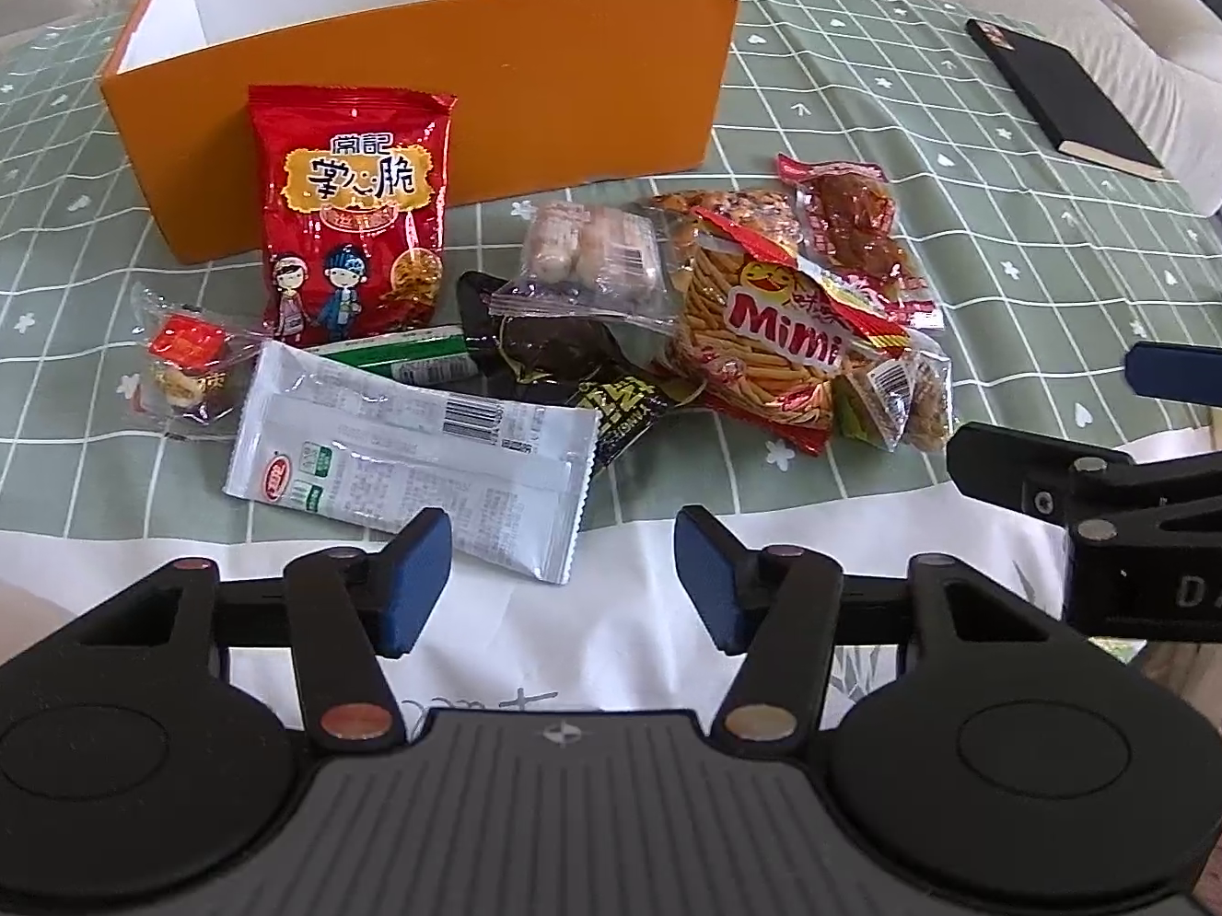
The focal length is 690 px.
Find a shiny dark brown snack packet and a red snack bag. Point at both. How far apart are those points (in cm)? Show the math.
Shiny dark brown snack packet: at (540, 361), depth ~ 25.7 cm
Red snack bag: at (351, 161), depth ~ 26.6 cm
Offset across the image ~ 11.4 cm
Depth offset = 26.6 - 25.7 = 0.9 cm
Straight-line distance = sqrt(offset across the image**2 + depth offset**2) = sqrt(11.4**2 + 0.9**2) = 11.4 cm
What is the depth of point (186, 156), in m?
0.26
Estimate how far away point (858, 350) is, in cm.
21.8
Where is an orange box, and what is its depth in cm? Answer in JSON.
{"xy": [576, 28], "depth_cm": 27.2}
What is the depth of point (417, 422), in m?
0.24
